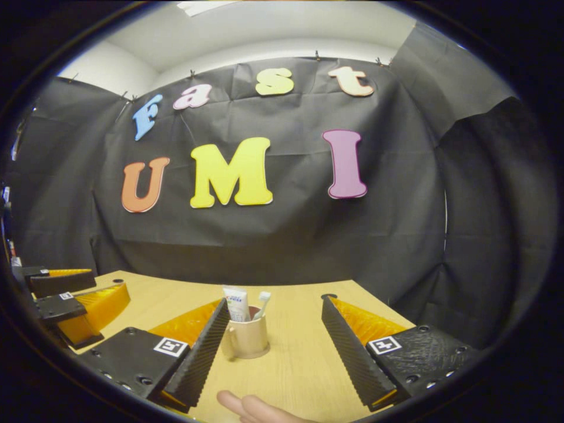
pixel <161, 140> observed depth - 85.3 cm
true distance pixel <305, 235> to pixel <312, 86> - 84.4 cm
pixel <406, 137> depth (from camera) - 59.9 cm
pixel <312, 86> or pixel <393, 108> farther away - Pixel <312, 86>
